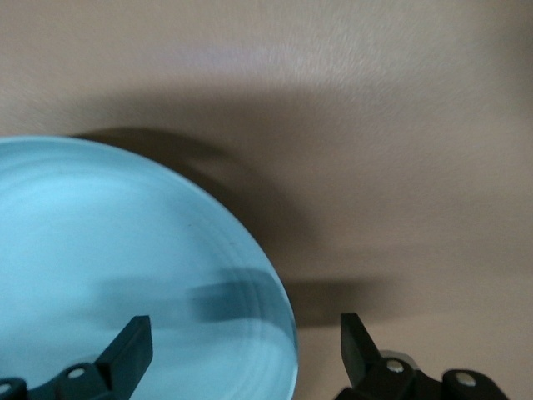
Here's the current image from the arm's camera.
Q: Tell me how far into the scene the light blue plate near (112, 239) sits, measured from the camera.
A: 16.1 centimetres
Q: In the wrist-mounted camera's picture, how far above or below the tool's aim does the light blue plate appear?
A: up by 4.1 centimetres
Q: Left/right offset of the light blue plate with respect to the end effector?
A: left by 6.8 centimetres
